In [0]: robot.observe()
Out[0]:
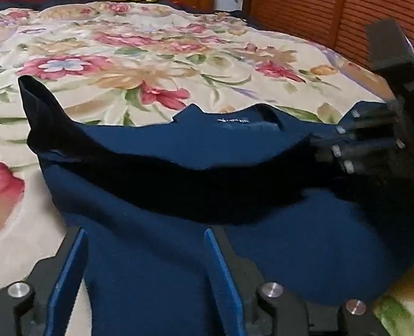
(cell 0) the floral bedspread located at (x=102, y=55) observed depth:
63.2 cm
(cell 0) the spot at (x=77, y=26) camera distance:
94.3 cm
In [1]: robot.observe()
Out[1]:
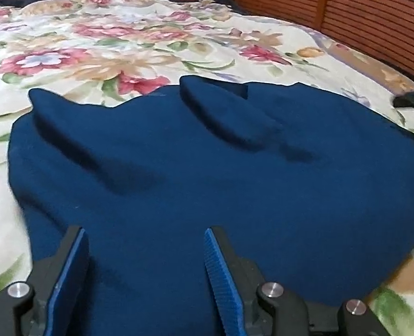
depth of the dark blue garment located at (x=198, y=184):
22.3 cm
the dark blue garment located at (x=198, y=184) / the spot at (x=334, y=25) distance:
112.1 cm
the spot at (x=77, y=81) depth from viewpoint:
43.0 cm
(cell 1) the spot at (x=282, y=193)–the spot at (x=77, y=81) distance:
37.4 cm
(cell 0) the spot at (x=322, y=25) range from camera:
113.7 cm
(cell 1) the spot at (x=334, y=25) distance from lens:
101.7 cm
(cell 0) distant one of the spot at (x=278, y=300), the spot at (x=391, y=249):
the spot at (x=391, y=249)
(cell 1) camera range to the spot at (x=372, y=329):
6.5 cm
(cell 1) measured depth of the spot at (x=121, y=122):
27.4 cm
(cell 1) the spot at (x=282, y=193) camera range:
22.4 cm
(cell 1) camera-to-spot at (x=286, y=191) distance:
22.7 cm
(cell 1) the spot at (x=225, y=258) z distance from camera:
10.0 cm
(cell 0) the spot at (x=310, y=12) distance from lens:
118.8 cm
